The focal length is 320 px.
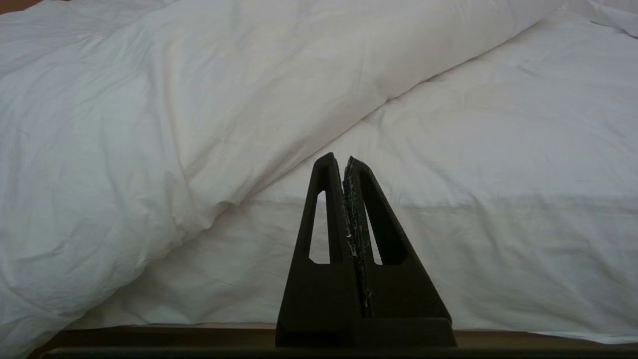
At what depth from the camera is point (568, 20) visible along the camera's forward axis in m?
0.841

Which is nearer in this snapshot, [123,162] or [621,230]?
[123,162]

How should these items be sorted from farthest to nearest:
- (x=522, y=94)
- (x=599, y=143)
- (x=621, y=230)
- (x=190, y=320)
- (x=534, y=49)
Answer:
1. (x=534, y=49)
2. (x=522, y=94)
3. (x=190, y=320)
4. (x=599, y=143)
5. (x=621, y=230)

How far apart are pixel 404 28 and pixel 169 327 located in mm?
536

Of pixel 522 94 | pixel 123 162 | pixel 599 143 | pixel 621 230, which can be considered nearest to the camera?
pixel 123 162

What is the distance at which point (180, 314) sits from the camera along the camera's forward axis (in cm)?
45.2

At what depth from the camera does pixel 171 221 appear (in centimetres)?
31.6

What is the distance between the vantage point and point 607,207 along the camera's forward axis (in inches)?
13.46

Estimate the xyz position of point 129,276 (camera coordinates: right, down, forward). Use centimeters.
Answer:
(-20.0, 10.1, 33.9)

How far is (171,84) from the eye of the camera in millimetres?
345

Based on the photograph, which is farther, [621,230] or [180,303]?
[180,303]

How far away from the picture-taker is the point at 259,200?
1.172ft

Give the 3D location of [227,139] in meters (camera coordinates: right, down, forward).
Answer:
(-0.092, -0.042, 0.323)

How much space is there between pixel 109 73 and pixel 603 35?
1026mm

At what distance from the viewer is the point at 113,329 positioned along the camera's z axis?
0.462 meters

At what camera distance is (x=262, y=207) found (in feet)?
1.181

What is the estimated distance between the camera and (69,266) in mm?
307

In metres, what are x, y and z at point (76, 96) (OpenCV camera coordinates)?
(-0.249, -0.087, 0.328)

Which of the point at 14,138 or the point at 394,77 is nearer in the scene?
the point at 14,138

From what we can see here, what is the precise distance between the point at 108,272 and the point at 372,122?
0.345 meters

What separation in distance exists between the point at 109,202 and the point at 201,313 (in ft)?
0.734

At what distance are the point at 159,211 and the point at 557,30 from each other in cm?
96.7

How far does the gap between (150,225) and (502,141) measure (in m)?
0.404
